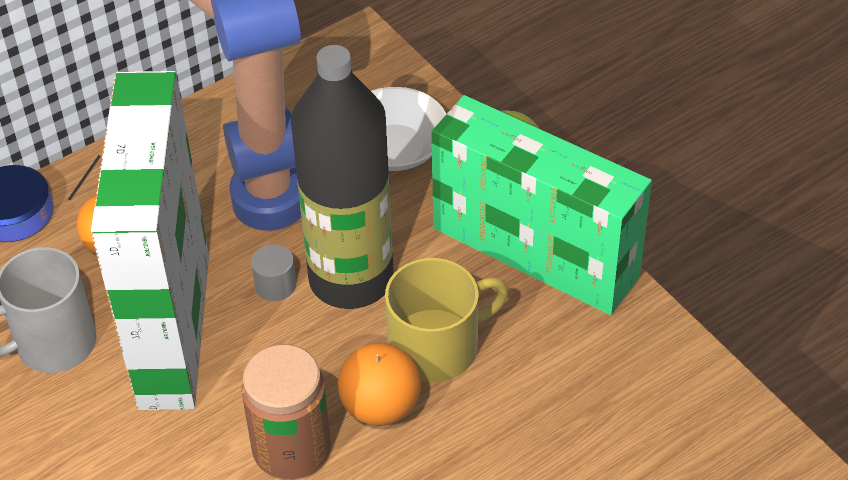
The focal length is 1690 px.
**Question:** Judge whether the cylinder seen at (273, 272) lies more than 3 metres away from the camera.
**Answer:** No

**Question:** please estimate depth for the jar seen at (286, 411)
**Answer:** About 1.50 metres.

**Question:** Give the depth of the spot at (394, 456) relative to the camera.
**Answer:** Close to 1.60 metres.

**Question:** Could you check if the mug seen at (436, 306) is closer to the camera than 4.1 metres?
**Answer:** Yes

**Question:** Estimate depth: the bottle seen at (343, 184).
**Answer:** It's 1.57 metres away.

**Question:** Looking at this photo, what's the depth of the spot at (741, 389)?
**Answer:** It's roughly 1.64 metres from the lens.

